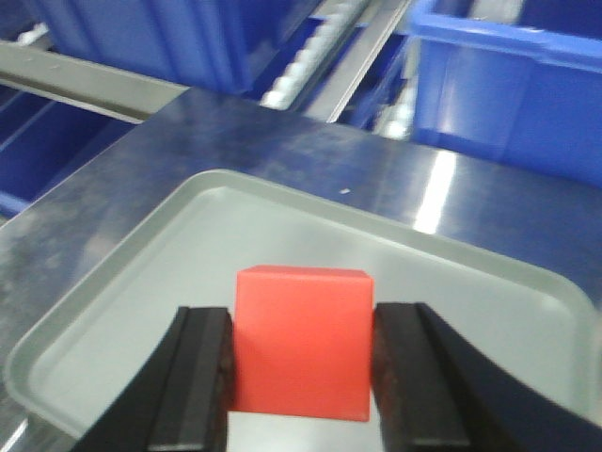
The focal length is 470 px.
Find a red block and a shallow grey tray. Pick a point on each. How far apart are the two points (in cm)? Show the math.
Red block: pixel (302, 319), depth ≈ 10.8 cm
Shallow grey tray: pixel (227, 221), depth ≈ 41.0 cm
Gap in the image plane ≈ 6.6 cm
Depth gap = 41.0 - 10.8 = 30.2 cm
Distance = sqrt(gap in the image plane^2 + depth gap^2) = sqrt(6.6^2 + 30.2^2) = 30.9 cm
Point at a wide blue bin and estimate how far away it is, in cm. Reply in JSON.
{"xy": [511, 93], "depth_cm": 40.5}
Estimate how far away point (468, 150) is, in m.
0.469
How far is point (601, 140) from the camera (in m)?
0.401
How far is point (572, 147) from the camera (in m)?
0.417
